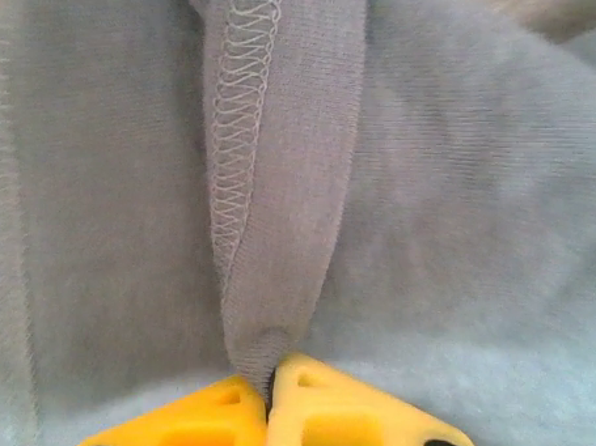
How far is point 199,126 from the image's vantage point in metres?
0.090

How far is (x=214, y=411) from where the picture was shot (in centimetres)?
7.4

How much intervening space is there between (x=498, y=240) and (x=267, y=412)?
5.3 cm

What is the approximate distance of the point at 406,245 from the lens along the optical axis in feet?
0.317

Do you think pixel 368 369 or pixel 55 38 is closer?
pixel 55 38

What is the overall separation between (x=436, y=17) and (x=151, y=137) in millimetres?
53

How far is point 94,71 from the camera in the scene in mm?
85

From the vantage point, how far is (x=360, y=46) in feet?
0.279

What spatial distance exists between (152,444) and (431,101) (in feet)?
0.227

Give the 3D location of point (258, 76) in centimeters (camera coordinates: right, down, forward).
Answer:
(-0.6, -2.3, 8.0)

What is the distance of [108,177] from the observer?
3.55 inches

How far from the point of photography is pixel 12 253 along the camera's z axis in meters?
0.091

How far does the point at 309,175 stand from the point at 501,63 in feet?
0.124

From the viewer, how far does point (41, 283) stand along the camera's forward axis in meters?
0.093

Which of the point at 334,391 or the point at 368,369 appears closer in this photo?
the point at 334,391

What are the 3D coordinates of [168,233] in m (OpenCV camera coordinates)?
(-0.024, 0.002, 0.095)
